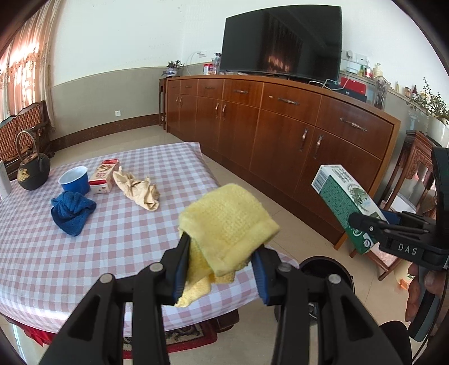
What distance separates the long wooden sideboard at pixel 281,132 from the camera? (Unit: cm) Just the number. 91
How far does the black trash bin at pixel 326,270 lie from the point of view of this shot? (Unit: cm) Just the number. 49
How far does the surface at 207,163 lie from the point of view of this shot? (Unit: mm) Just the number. 1493
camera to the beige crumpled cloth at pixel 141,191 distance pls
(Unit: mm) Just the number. 298
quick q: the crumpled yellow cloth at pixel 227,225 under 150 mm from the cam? Yes
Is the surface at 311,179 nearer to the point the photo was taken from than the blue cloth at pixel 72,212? No
